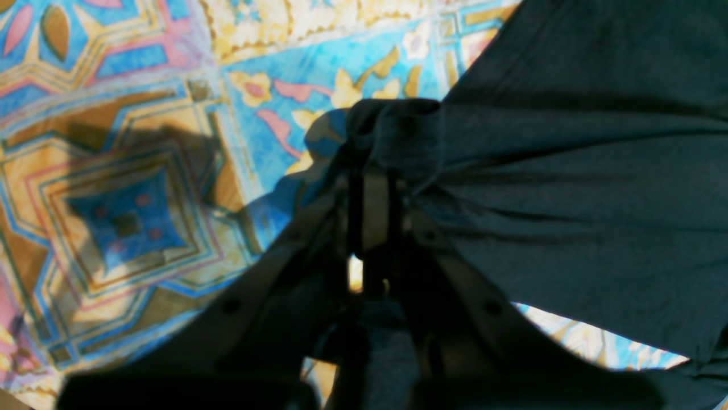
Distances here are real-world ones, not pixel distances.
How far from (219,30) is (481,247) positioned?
143 mm

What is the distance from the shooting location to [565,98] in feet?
0.48

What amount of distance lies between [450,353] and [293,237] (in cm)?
4.8

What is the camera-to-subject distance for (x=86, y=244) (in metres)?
0.11

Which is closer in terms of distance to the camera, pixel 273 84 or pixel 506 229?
pixel 273 84

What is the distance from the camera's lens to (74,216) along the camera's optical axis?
107 millimetres

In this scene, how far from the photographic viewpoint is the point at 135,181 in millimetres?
111

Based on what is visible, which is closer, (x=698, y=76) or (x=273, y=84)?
(x=273, y=84)

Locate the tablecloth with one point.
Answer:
(130, 211)

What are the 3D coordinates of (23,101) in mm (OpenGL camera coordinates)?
(-114, 35, -99)

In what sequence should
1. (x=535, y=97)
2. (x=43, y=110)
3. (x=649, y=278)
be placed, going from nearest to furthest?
(x=43, y=110)
(x=535, y=97)
(x=649, y=278)

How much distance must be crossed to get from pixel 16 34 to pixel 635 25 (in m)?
0.25

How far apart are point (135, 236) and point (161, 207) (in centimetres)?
1.4

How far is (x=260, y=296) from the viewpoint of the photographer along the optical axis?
65 mm

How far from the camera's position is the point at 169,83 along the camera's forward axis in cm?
11.0

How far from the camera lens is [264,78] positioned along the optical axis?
11.8cm

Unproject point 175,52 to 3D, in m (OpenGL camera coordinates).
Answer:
(-0.069, 0.055, -0.109)

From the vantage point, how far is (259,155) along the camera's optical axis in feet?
0.40
